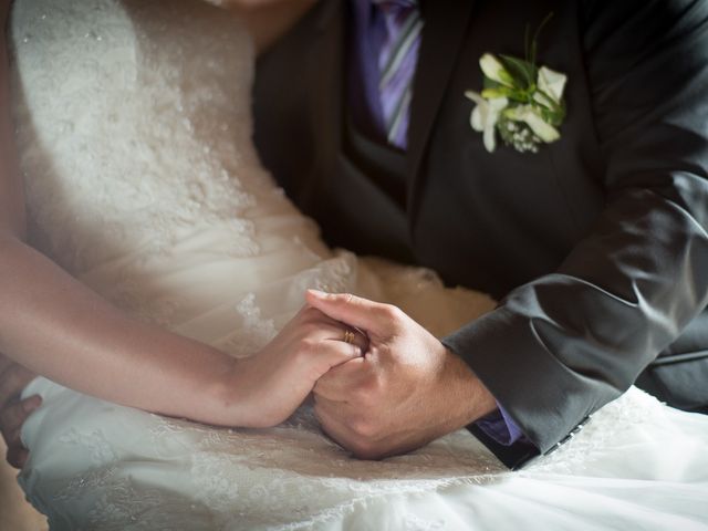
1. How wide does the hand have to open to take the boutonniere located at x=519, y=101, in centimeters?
8.4 centimeters
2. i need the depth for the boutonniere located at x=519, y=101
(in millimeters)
1038 millimeters
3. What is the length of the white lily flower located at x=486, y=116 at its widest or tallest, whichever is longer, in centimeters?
5.0 centimeters
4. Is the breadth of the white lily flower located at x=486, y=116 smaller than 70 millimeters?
Yes
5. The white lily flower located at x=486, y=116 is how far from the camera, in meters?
1.046 meters
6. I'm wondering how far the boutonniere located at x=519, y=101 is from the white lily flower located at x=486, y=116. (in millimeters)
31 millimeters
